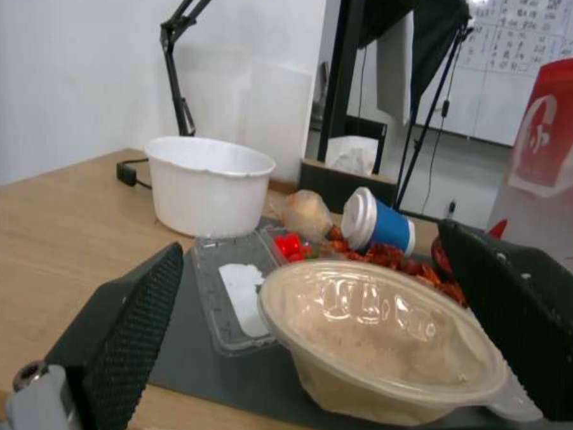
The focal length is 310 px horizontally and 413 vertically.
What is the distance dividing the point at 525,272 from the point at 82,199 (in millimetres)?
598

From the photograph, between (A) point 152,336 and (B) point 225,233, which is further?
(B) point 225,233

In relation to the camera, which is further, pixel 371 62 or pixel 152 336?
pixel 371 62

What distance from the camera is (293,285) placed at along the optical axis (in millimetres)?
294

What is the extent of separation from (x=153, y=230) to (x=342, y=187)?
414 mm

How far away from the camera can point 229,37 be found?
76.1 cm

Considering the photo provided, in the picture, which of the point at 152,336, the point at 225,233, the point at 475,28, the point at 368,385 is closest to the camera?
the point at 152,336

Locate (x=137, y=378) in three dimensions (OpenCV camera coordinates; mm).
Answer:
(-41, 34, 85)

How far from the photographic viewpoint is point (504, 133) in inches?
94.23

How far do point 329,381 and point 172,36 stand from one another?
657 mm

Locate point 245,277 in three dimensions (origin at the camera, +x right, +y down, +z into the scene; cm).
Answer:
(-5.3, 6.2, 40.3)

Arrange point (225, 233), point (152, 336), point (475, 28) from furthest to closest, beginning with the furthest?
point (475, 28), point (225, 233), point (152, 336)

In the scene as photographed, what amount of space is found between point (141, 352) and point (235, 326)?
24.5cm

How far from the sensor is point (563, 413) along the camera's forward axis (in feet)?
0.233

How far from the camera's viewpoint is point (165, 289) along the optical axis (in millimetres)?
100

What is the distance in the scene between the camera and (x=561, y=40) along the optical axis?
7.311ft

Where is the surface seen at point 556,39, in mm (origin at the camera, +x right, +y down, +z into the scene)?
(1954, -952, 2230)

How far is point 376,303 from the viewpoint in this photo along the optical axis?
1.042 feet

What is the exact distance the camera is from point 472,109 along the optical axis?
7.780 ft

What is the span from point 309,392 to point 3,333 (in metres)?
0.266

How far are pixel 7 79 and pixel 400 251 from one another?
3.407 ft

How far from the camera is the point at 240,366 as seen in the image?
0.282m

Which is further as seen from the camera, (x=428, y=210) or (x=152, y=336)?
(x=428, y=210)
